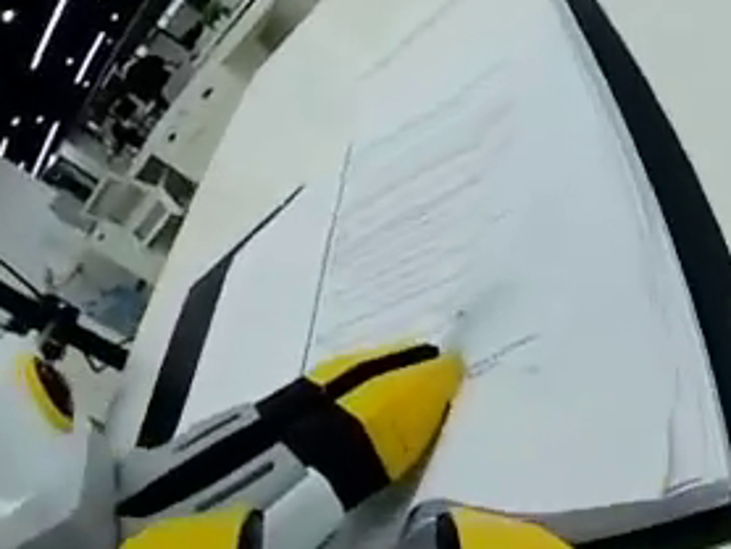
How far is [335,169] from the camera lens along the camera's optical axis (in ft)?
1.309

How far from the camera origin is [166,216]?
10.653 ft

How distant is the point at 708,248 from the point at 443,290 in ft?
0.350

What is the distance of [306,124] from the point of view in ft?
1.865

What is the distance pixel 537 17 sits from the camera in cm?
28.1

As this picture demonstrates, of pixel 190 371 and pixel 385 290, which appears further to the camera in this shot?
pixel 190 371

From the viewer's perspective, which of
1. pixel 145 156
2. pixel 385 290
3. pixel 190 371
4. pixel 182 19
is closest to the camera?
pixel 385 290

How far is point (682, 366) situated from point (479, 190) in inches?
5.22

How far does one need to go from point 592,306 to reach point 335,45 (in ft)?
2.033

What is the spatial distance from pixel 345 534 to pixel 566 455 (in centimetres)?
8.8

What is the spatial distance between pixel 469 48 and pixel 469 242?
16.7 centimetres

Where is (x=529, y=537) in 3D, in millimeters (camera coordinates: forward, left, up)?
(93, -31, -49)

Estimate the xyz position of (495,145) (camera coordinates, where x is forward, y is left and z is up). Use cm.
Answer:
(24.6, -6.0, 5.9)

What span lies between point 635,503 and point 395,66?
0.411 meters

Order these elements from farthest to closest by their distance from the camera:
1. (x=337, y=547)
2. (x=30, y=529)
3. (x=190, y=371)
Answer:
(x=190, y=371) > (x=337, y=547) > (x=30, y=529)

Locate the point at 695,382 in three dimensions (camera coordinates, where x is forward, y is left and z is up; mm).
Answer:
(119, -82, -26)

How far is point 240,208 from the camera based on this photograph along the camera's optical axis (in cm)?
59.6

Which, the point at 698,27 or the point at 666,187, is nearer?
the point at 666,187

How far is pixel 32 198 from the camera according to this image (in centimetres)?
435.2

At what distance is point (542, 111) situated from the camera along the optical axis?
0.230 metres

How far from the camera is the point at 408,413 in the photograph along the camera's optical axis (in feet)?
0.557

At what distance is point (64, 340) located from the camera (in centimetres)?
68.5

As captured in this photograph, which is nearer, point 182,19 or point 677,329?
point 677,329
